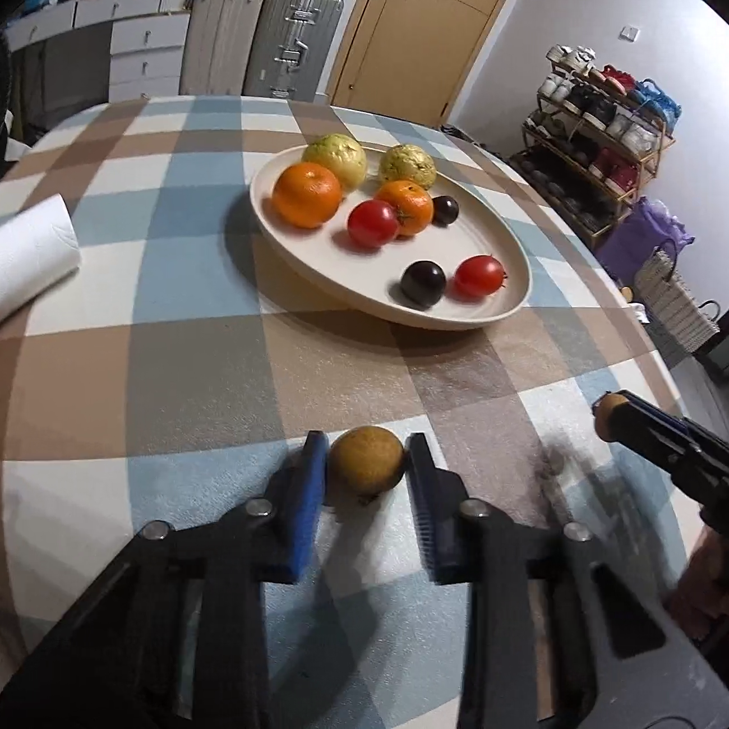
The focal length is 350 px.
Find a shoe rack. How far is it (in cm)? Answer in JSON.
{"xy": [593, 145], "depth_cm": 119.5}
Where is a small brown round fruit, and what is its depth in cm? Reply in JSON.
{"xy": [367, 466], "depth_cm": 11.0}
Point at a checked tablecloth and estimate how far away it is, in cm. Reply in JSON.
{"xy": [196, 359], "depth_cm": 13.6}
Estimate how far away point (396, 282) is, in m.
0.201
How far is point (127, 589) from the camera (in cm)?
4.7
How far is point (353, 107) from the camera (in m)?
1.971
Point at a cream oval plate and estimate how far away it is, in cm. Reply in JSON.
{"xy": [338, 262], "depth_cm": 19.4}
